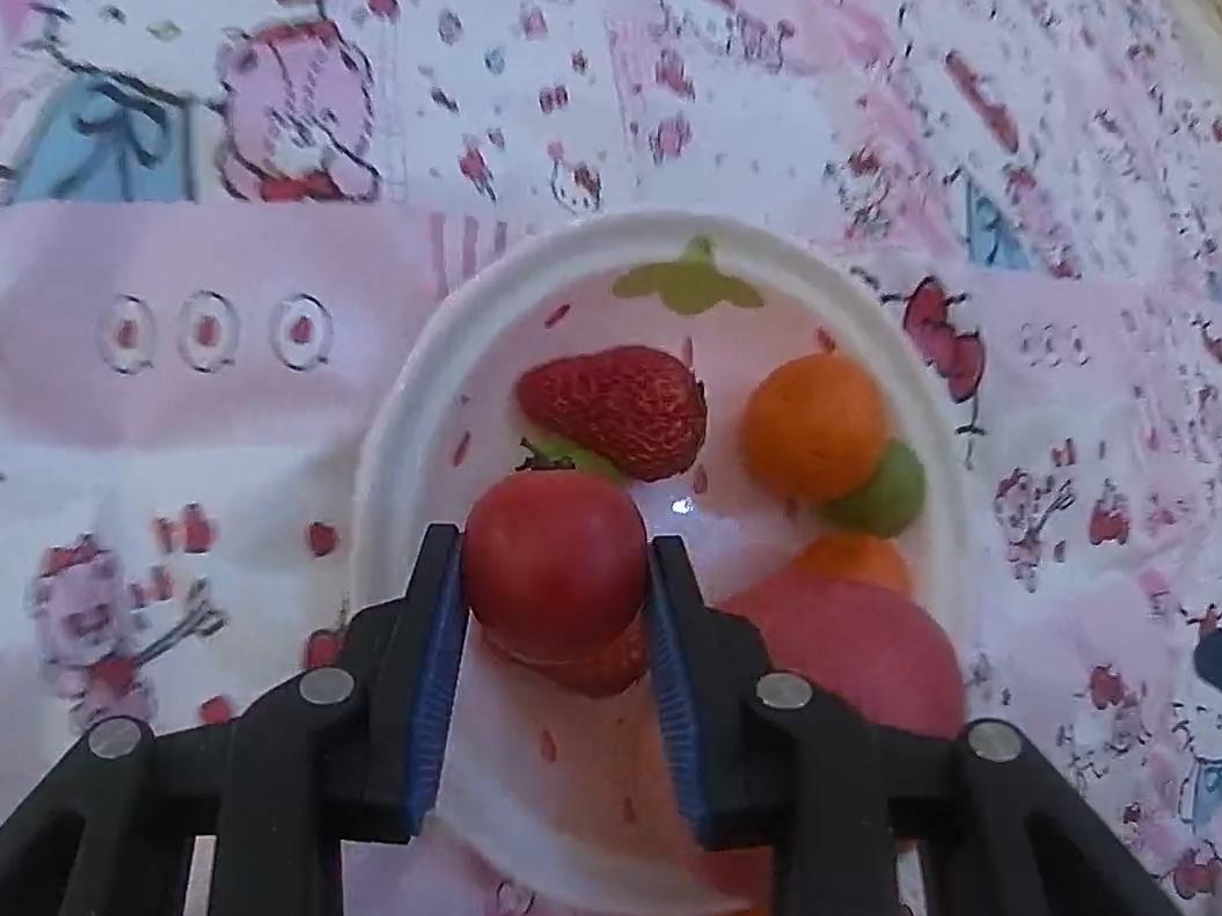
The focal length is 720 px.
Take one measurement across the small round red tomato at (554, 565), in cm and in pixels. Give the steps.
Physical span ≈ 3.1 cm
Edge pixels: (554, 471), (554, 662)
Span in the image = 662 − 471 = 191 px
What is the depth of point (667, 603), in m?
0.098
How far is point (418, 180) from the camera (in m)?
0.179
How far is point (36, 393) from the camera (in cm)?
14.0
